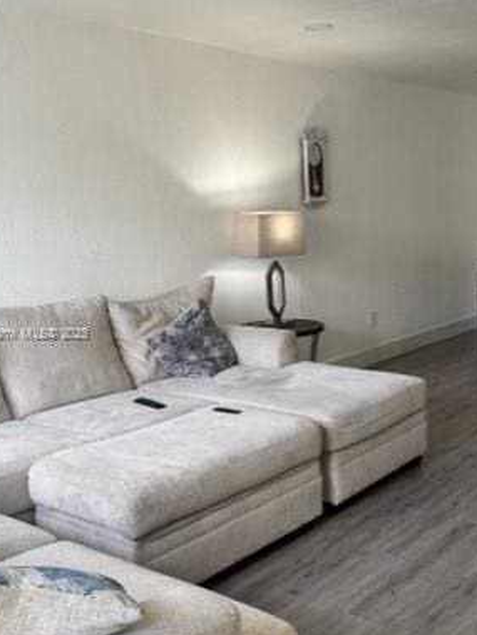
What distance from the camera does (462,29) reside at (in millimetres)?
4566

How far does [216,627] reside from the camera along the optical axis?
143 cm

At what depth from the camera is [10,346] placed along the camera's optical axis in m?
3.61

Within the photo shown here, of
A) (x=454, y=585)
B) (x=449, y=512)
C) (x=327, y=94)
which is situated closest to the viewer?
(x=454, y=585)

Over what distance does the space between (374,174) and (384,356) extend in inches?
62.0

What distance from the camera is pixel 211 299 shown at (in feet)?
15.9

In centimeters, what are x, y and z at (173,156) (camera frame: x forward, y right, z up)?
(469, -40, 100)

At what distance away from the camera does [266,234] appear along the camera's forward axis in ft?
15.6

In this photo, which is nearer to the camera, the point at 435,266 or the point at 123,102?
the point at 123,102

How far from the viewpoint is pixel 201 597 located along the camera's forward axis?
5.08 feet

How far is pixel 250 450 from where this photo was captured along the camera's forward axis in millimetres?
2897

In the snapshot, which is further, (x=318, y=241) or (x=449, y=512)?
(x=318, y=241)

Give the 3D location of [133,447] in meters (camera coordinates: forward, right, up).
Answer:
(2.90, -0.40, -0.50)

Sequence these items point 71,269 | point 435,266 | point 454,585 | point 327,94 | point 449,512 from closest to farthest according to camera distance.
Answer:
point 454,585, point 449,512, point 71,269, point 327,94, point 435,266

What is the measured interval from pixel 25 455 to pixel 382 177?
4404mm

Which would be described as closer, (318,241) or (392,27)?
(392,27)

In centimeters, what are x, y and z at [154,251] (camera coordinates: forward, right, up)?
(463, -51, 40)

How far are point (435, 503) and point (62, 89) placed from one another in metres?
2.87

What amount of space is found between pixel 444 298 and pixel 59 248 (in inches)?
175

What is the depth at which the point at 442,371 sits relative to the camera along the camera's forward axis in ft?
19.4

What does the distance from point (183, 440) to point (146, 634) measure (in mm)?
1575

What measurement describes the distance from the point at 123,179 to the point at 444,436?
241 centimetres

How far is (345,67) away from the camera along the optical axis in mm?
5782
